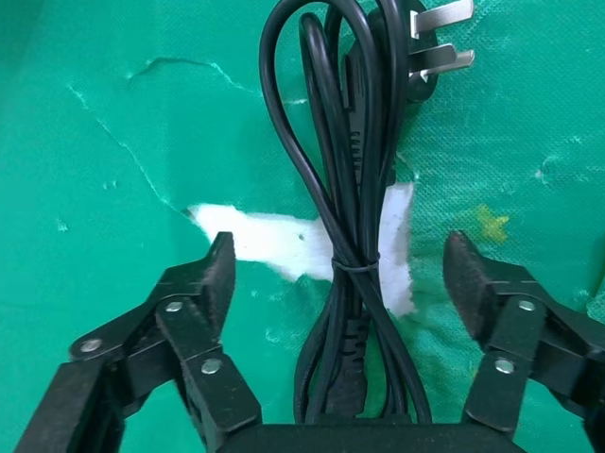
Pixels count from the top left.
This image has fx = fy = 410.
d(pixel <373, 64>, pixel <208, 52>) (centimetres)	9.3
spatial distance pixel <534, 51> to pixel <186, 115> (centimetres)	15.5
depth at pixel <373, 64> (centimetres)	13.5
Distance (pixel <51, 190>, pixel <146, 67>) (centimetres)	8.9
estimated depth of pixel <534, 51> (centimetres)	16.0
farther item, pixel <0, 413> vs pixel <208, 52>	pixel <0, 413>
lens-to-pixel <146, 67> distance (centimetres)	20.2
